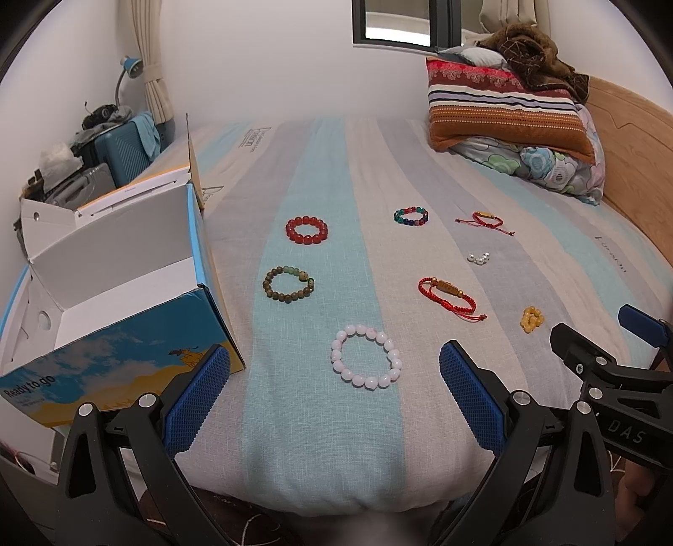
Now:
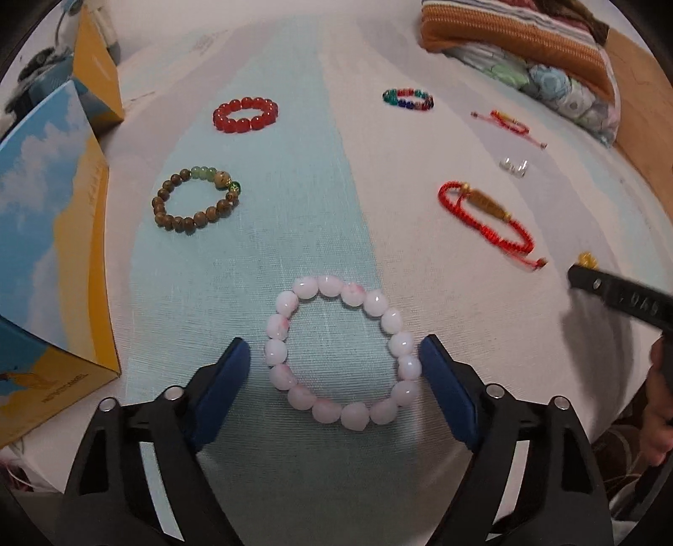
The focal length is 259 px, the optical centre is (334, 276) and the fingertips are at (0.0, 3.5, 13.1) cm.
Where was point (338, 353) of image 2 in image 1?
[364, 358]
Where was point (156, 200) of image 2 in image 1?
[265, 282]
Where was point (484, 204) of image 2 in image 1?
[445, 288]
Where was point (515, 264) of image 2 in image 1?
[463, 319]
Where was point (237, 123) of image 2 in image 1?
[304, 238]
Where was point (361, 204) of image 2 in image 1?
[376, 293]
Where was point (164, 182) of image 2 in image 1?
[268, 273]
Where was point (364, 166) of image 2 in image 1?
[379, 270]
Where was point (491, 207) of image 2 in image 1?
[449, 289]
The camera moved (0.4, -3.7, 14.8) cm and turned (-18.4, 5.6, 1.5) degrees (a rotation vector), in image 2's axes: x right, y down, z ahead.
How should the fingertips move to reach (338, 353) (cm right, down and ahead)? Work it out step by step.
Same point in image 1: (364, 358)
Lens distortion: small
Corrected for the turn = (364, 358) rotated by (18.4, -5.6, -1.5) degrees = (339, 272)
Shift in y = 272 − 353 = -81 px
Pixels from centre = 272 − 276 = -4 px
Depth = (focal length × move down − pixels from centre × move ahead) / shift = (259 × (-3.7) − (-4) × 14.8) / (-81) = (-958.3 − (-59.2)) / (-81) = -899.1 / (-81) = 11.1 cm
Right of the camera = (x − centre x) × depth / focal length = (338 − 334) × 11.1 / 259 = 0.2 cm
Down from the camera = (y − centre y) × depth / focal length = (353 − 276) × 11.1 / 259 = 3.3 cm
Offset = (right, down, depth) − fingertips = (0.2, 3.3, 11.1) − (0.0, 3.5, 13.1) = (0.2, -0.2, -2.0) cm
Between the fingers? yes
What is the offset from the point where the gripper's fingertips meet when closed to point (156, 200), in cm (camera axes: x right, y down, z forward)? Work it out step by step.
Same point in image 1: (265, 282)
Lens distortion: too large to triangulate
Estimated depth ≈ 13.8 cm
Right of the camera ≈ -11.9 cm
Down from the camera ≈ -5.1 cm
Offset = (right, down, depth) − fingertips = (-11.9, -5.1, 13.8) − (0.0, 3.5, 13.1) = (-11.9, -8.6, 0.7) cm
Between the fingers? no
